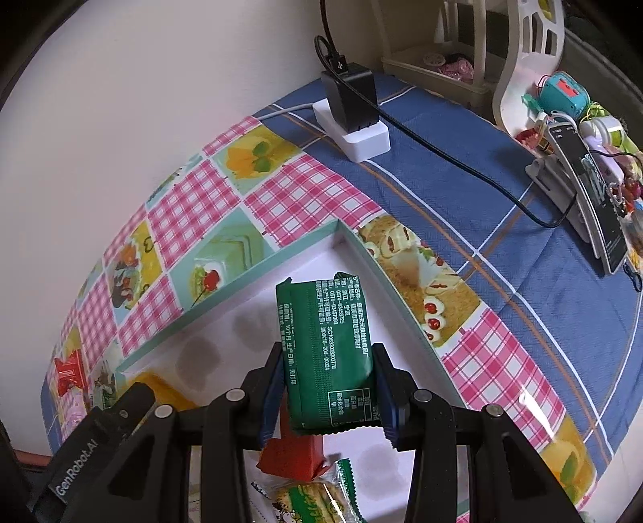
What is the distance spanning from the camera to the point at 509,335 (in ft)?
0.46

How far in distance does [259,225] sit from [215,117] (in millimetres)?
227

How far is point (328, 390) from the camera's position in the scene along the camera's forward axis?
97 millimetres

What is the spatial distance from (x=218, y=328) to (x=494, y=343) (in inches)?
8.64

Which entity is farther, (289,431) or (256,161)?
(256,161)

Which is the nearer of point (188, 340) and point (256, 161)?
point (188, 340)

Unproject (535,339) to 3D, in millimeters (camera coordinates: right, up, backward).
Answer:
(158, -43, -133)

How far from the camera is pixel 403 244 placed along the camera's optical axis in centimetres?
18.5

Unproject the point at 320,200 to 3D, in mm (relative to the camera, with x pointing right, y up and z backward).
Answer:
(-5, 76, -220)

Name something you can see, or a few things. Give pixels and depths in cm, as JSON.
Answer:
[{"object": "green packet", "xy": [328, 353], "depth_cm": 10.1}]

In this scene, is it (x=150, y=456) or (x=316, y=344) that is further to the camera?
(x=316, y=344)

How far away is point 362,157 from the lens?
22.4cm

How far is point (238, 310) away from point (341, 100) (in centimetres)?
20.3

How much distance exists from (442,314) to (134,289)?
0.34 meters

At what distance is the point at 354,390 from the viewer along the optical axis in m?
0.10

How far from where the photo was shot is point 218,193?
0.865 feet

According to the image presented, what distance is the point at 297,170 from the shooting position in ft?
0.79

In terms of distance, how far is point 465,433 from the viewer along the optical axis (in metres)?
0.06
